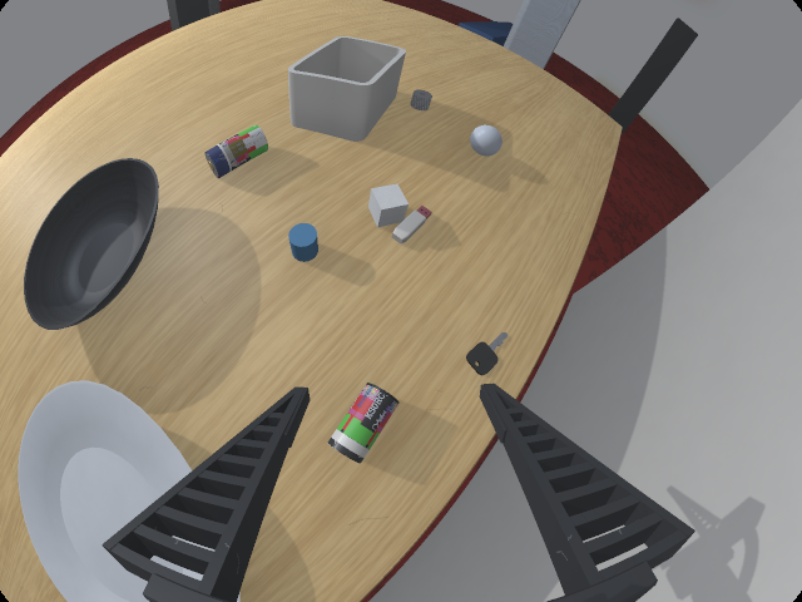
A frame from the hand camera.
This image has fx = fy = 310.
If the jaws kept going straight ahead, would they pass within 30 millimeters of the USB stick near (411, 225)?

No.

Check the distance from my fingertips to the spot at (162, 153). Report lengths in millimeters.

About 393 millimeters.

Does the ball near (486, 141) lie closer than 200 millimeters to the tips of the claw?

No.

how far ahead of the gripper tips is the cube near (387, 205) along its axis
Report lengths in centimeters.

About 17.3 centimeters.

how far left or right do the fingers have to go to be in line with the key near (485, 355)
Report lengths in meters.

Right by 0.074 meters.

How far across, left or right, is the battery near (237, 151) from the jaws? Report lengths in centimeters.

Left by 15.4 centimeters.

